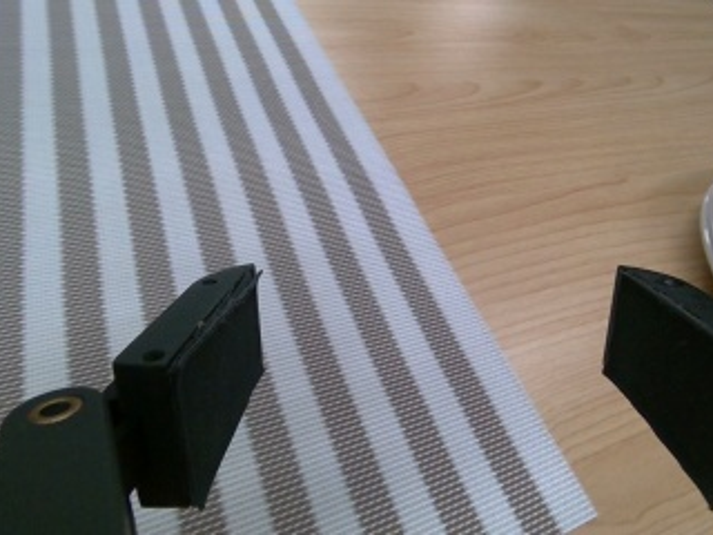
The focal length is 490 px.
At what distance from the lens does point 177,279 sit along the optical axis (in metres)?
0.18

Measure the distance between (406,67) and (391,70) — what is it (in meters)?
0.01

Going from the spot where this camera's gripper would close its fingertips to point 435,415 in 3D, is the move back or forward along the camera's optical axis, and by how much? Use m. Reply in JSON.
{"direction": "forward", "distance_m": 0.048}

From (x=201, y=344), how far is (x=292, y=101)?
0.20 m

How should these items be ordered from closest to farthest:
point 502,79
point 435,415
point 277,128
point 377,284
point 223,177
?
1. point 435,415
2. point 377,284
3. point 223,177
4. point 277,128
5. point 502,79

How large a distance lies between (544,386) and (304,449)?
90 mm

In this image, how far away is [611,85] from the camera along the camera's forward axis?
32.8 cm

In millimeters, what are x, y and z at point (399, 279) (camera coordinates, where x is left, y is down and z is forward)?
(-18, 5, 194)

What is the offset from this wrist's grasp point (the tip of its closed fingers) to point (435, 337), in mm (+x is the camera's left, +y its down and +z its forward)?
(-12, 19, 67)

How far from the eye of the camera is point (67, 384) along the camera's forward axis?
150 millimetres

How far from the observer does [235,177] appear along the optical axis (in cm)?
21.4

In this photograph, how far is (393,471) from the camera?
147mm

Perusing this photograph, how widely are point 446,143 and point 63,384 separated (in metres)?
0.20

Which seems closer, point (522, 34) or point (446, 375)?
point (446, 375)

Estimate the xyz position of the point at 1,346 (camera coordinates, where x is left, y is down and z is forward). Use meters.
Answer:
(0.108, 0.024, 0.155)

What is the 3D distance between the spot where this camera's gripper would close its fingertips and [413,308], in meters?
0.07

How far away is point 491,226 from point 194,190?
0.429 feet

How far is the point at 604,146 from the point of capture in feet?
0.92

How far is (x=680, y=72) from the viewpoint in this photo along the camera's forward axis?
362 millimetres

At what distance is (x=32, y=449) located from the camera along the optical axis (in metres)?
0.06

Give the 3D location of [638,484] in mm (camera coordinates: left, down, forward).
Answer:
(-95, 74, 156)

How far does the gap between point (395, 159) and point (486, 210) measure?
5.2 cm

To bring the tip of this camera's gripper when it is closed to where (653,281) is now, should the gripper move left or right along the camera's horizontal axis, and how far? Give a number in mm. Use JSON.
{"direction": "right", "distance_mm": 37}

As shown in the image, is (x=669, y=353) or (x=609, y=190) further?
(x=609, y=190)

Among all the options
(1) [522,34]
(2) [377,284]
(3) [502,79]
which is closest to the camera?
(2) [377,284]

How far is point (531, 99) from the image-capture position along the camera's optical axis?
29.7cm

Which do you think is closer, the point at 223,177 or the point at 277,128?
the point at 223,177
